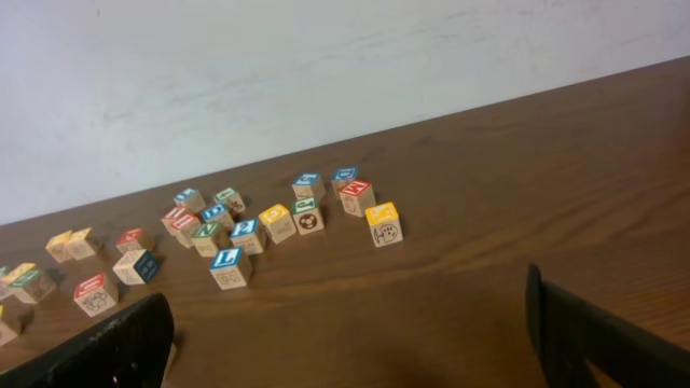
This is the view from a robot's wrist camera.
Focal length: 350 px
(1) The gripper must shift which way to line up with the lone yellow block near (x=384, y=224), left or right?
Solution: Right
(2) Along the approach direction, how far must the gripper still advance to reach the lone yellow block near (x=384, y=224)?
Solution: Roughly 23.7 centimeters
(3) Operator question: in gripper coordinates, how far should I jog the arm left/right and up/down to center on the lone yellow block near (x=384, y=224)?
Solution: Right 4.2 centimeters, down 10.6 centimeters
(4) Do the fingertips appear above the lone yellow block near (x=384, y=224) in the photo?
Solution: No
